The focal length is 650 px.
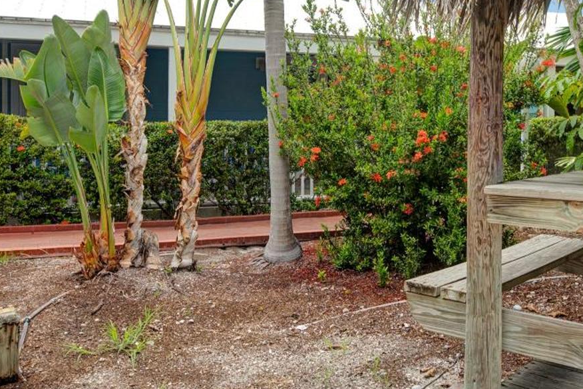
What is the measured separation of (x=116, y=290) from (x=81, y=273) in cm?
60

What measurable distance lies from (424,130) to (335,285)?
169 cm

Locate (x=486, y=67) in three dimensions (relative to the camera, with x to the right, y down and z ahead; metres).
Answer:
(0.91, -0.60, 2.92)

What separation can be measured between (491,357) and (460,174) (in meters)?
2.84

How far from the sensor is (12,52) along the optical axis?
46.7 ft

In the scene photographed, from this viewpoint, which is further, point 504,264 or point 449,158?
point 449,158

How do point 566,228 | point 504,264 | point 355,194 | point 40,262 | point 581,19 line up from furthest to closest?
1. point 40,262
2. point 355,194
3. point 581,19
4. point 504,264
5. point 566,228

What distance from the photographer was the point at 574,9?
4.24 meters

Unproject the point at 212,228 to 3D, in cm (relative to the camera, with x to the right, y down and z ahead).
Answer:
(-104, 42, 901)

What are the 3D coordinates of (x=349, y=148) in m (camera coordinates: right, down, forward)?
(0.56, -0.44, 6.04)

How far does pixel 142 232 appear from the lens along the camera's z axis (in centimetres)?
652

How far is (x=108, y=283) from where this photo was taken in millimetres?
6096

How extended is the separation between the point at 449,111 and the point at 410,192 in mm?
818

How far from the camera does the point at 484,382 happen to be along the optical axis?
3.06 meters

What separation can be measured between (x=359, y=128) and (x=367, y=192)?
0.63 metres

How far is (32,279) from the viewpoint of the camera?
255 inches

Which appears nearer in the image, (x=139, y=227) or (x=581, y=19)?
(x=581, y=19)

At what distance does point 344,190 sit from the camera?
6.11 metres

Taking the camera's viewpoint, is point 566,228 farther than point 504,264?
No

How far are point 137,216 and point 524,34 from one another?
3.99 m

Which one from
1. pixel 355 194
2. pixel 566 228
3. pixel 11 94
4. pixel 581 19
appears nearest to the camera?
pixel 566 228

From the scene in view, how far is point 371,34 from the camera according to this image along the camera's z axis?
722 cm

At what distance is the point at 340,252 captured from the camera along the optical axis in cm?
658
